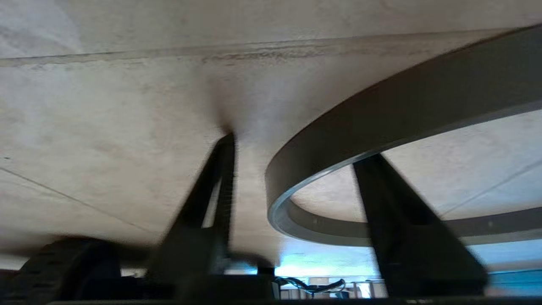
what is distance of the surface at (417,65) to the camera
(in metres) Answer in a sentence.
In camera coordinates, the surface at (417,65) has a depth of 0.093 metres.

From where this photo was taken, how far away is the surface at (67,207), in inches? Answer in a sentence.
From where the picture was taken, the surface at (67,207) is about 9.0 inches away.

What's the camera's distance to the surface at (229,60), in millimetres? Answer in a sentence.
The surface at (229,60) appears at a camera distance of 90 millimetres.

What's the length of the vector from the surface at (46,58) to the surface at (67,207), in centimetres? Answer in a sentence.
The surface at (67,207) lies at a distance from the surface at (46,58) of about 18.7 centimetres.

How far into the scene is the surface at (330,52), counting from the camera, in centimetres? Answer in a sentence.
The surface at (330,52) appears at a camera distance of 8.8 centimetres.

